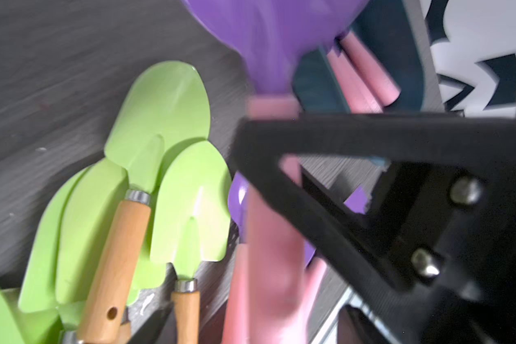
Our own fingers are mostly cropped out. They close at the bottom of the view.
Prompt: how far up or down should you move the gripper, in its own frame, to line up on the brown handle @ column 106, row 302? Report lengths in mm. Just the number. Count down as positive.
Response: 50

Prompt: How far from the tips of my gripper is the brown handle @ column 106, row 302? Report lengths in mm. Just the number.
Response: 110

